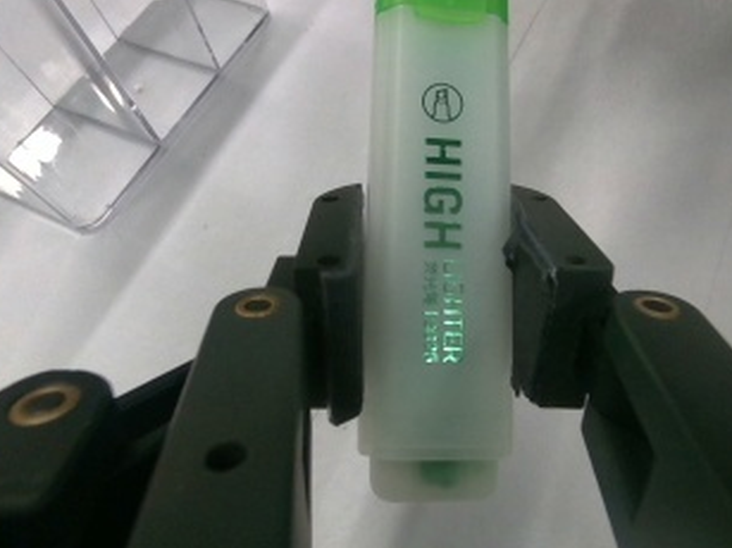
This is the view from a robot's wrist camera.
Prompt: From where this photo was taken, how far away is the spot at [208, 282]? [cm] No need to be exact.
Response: Roughly 18 centimetres

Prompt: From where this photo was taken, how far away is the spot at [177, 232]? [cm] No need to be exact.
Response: Roughly 19 centimetres

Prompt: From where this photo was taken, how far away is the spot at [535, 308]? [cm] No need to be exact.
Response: Roughly 7 centimetres

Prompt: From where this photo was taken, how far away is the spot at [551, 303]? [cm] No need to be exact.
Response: Roughly 7 centimetres

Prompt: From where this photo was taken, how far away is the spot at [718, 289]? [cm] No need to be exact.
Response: Roughly 15 centimetres

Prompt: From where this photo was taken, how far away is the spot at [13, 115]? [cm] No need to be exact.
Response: Roughly 15 centimetres

